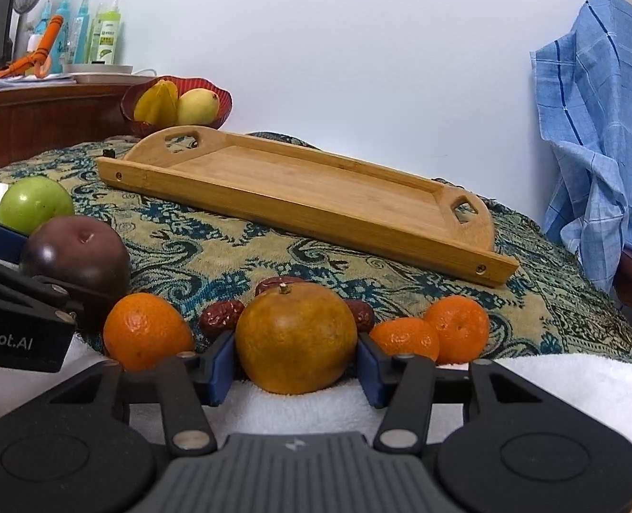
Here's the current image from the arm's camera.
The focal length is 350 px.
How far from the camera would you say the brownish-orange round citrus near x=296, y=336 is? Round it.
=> 12 centimeters
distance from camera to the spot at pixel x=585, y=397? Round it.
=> 15 centimeters
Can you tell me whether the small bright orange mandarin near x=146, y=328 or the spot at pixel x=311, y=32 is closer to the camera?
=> the small bright orange mandarin near x=146, y=328
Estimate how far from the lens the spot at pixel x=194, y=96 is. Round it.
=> 55 centimeters
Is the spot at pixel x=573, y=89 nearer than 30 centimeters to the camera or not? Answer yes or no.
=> no
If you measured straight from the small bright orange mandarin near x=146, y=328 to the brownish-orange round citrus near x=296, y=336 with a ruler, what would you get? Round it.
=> 6 centimeters
